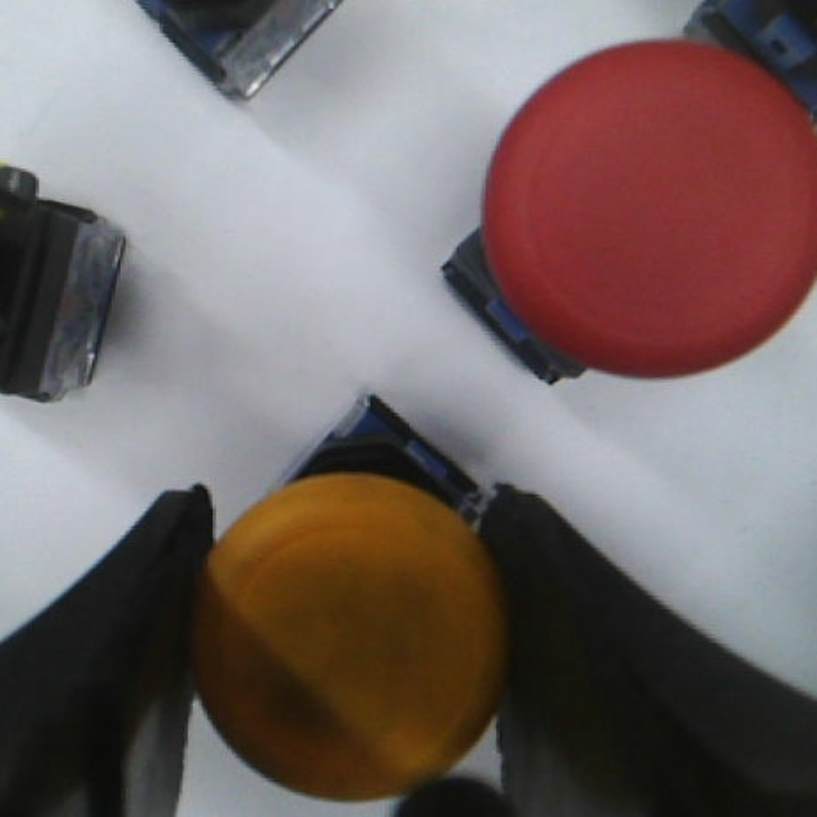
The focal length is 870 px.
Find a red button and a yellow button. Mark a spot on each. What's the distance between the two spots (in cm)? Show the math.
Red button: pixel (658, 206), depth: about 9.7 cm
Yellow button: pixel (351, 637), depth: about 10.1 cm
Difference across the image: about 6.0 cm
Depth difference = 10.1 - 9.7 = 0.4 cm
Distance = sqrt(difference across the image^2 + depth difference^2) = sqrt(6.0^2 + 0.4^2) = 6.0 cm
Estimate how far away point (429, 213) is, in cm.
17.4
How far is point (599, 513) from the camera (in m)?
0.171
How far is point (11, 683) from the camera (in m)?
0.073
